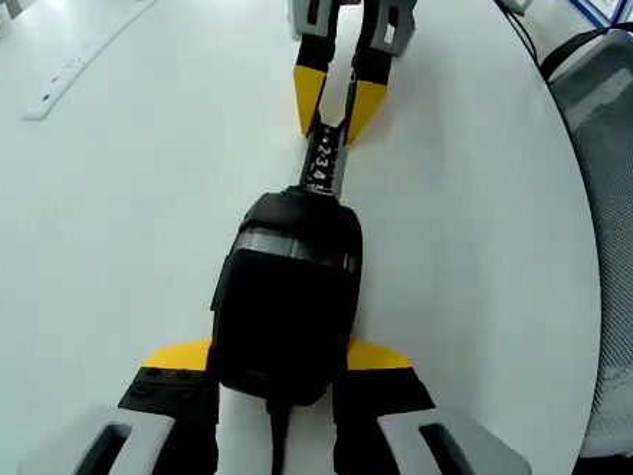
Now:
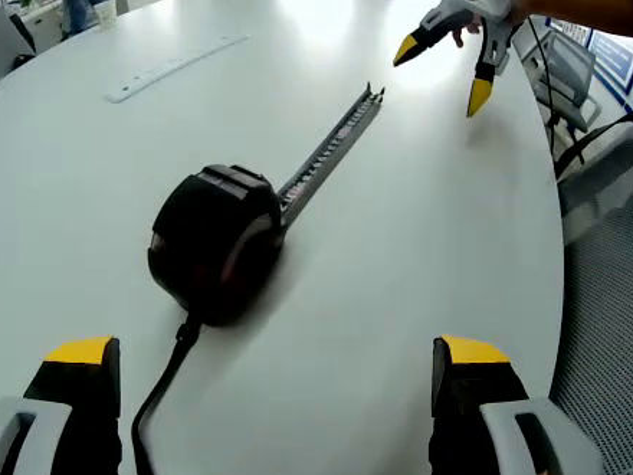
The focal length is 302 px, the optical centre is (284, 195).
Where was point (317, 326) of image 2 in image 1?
[400, 324]
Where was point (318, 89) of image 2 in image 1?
[276, 31]
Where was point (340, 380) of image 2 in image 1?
[440, 367]
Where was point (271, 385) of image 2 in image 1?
hidden
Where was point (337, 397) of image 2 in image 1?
[442, 384]
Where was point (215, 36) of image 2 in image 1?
[127, 3]
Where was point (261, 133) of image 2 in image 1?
[234, 103]
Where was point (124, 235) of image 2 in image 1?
[126, 301]
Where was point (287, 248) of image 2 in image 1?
hidden
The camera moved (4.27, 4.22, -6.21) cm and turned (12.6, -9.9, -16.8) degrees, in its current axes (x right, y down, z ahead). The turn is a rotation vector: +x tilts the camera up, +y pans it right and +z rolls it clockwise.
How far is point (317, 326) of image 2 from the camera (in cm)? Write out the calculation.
In image 1: (400, 324)
Lens distortion: too large to triangulate
Depth ≈ 18.8 cm
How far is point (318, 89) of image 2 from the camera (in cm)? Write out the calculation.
In image 1: (276, 31)
Lens distortion: too large to triangulate
Depth ≈ 39.5 cm
